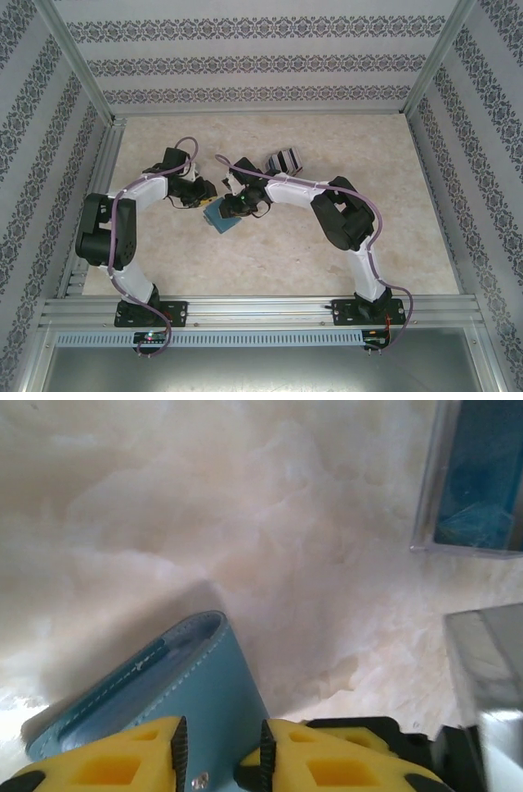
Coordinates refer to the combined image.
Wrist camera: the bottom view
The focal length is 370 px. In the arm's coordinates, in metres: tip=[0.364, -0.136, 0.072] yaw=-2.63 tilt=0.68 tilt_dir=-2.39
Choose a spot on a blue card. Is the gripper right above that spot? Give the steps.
Blue card: at (483, 471)
Going straight down, the gripper lands at: (148, 672)
Offset right in the picture ≈ 0.214 m
Offset up in the picture ≈ 0.073 m
Picture right, in the arm's axes = (cos(yaw), sin(yaw)) = (cos(-2.63), sin(-2.63)) = (-0.872, -0.490)
Picture up, in the arm's axes = (-sin(yaw), cos(yaw)) = (0.490, -0.872)
Move = offset right × picture right + offset up × picture up = 0.214 × (-0.872, -0.490) + 0.073 × (0.490, -0.872) = (-0.151, -0.169) m
Target = tip + move = (0.364, -0.136) + (-0.151, -0.169) = (0.213, -0.305) m
Distance to move = √((-0.151)² + (-0.169)²) = 0.227 m
Lined up (within 0.02 m)? 0.227 ≥ 0.02, so no
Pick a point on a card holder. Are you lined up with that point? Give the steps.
Card holder: at (200, 683)
Going straight down, the gripper lands at: (148, 672)
Offset right in the picture ≈ 0.016 m
Offset up in the picture ≈ -0.006 m
Picture right, in the arm's axes = (cos(yaw), sin(yaw)) = (cos(-2.63), sin(-2.63)) = (-0.872, -0.490)
Picture up, in the arm's axes = (-sin(yaw), cos(yaw)) = (0.490, -0.872)
Move = offset right × picture right + offset up × picture up = 0.016 × (-0.872, -0.490) + (-0.006) × (0.490, -0.872) = (-0.017, -0.003) m
Target = tip + move = (0.364, -0.136) + (-0.017, -0.003) = (0.347, -0.139) m
Distance to move = √((-0.017)² + (-0.003)²) = 0.017 m
Lined up (within 0.02 m)? 0.017 < 0.02, so yes
